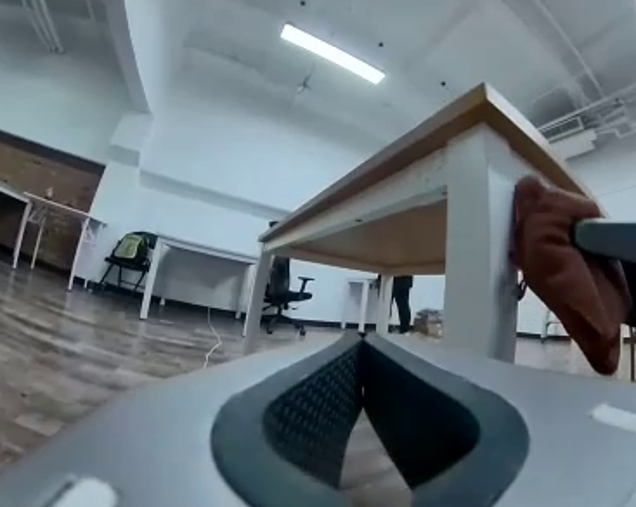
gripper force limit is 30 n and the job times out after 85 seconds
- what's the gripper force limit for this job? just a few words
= 30 n
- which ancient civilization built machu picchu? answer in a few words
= the inca
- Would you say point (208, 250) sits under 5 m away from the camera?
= yep
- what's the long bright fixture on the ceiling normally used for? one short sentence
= it's used to light up the room.
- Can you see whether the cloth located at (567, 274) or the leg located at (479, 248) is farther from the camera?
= leg
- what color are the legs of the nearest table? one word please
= white
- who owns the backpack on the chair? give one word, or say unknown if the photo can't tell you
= unknown
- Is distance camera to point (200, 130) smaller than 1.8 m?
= nope
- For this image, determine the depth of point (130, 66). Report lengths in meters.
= 1.87
